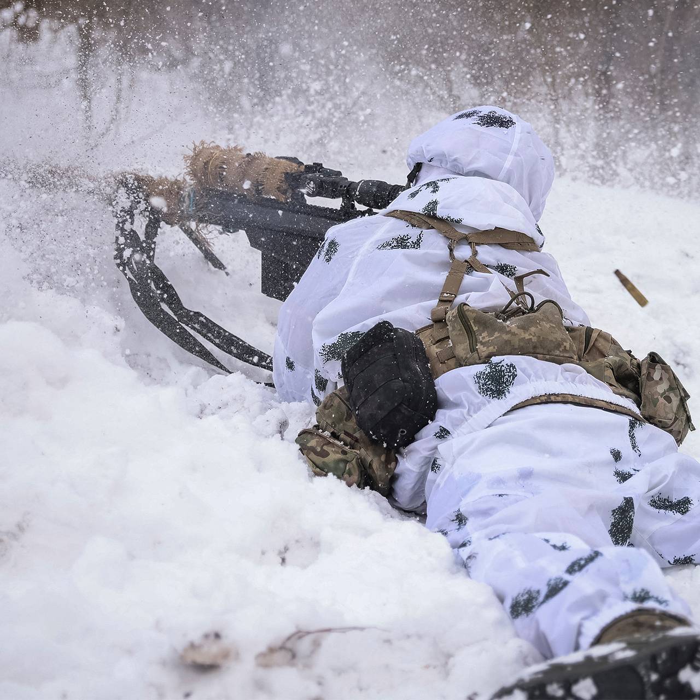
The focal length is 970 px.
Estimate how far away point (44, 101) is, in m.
2.716
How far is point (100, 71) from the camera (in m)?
2.797
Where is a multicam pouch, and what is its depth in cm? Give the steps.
Location: (509, 334)
Opposite edges: (449, 333), (571, 340)
Apparent span = √((571 - 449)² + (340 - 333)²) = 122 px
Physical span ≈ 17.6 cm
Distance = focal length · physical span / apparent span = 970 · 17.6 / 122 = 139.9 cm
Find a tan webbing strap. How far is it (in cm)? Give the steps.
Location: (459, 265)
Opposite edges: (439, 360), (470, 233)
Apparent span = √((470 - 439)² + (360 - 233)²) = 131 px
Physical span ≈ 20.9 cm
Distance = focal length · physical span / apparent span = 970 · 20.9 / 131 = 154.8 cm
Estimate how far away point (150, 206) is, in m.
2.127
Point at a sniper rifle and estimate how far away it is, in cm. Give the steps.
Location: (231, 210)
Opposite edges: (126, 278), (401, 185)
Apparent span = √((401 - 126)² + (278 - 185)²) = 290 px
Physical span ≈ 61.4 cm
Distance = focal length · physical span / apparent span = 970 · 61.4 / 290 = 205.4 cm
